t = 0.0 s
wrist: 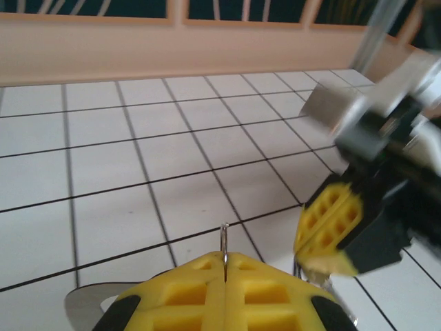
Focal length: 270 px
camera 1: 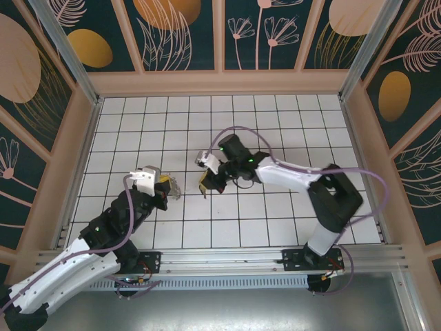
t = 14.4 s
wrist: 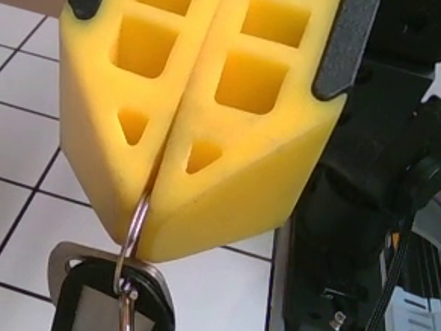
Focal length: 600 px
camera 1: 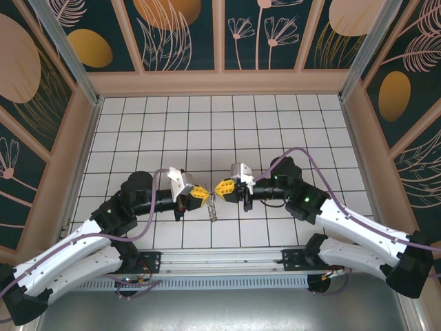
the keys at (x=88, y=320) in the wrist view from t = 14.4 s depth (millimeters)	105
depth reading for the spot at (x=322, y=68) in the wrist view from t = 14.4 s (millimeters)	102
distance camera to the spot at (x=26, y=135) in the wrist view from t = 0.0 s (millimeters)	416
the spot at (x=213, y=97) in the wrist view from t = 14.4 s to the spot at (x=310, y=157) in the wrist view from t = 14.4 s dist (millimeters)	20
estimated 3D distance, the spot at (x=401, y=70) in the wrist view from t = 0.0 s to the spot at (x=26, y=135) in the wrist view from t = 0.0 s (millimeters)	479
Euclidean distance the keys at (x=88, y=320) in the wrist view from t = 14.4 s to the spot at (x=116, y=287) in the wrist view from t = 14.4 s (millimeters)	12
